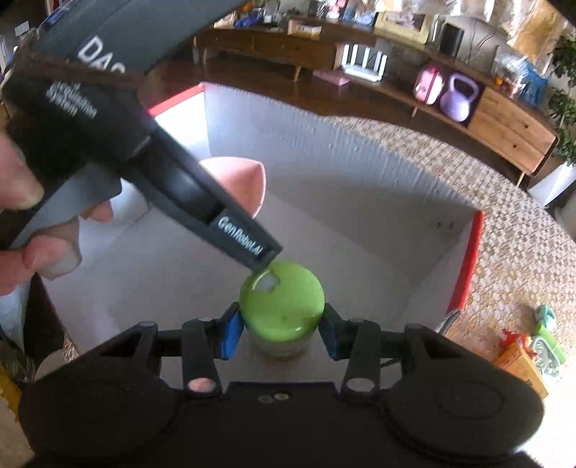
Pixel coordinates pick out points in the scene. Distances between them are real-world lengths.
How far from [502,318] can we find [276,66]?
6.721 ft

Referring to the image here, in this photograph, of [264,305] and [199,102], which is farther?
[199,102]

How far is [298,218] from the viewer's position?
0.818 ft

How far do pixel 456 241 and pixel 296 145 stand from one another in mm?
168

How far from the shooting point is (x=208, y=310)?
0.191 m

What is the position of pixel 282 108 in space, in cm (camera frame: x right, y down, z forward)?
(-0.1, -12.3, 21.8)

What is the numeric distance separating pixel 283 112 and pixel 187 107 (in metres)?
0.085

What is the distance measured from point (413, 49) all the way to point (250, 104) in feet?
4.577

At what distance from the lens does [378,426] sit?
0.044 m

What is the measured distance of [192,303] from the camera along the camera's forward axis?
0.636 feet

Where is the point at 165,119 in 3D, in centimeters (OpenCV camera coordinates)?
(-9.2, -9.8, 17.9)

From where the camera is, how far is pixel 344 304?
0.202m

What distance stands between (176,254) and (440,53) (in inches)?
66.71

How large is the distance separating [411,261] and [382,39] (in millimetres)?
1486

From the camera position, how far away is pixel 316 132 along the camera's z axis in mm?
216

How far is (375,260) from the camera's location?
227 mm

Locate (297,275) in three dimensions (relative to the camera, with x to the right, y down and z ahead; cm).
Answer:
(0.6, 1.3, 11.6)

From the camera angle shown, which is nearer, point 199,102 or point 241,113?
point 199,102

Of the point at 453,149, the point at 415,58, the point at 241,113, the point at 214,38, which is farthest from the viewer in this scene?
the point at 214,38

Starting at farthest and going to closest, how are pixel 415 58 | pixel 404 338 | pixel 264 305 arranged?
1. pixel 415 58
2. pixel 264 305
3. pixel 404 338

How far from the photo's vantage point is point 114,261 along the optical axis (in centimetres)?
20.9

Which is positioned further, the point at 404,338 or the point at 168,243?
the point at 168,243

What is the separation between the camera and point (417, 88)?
3.743 ft
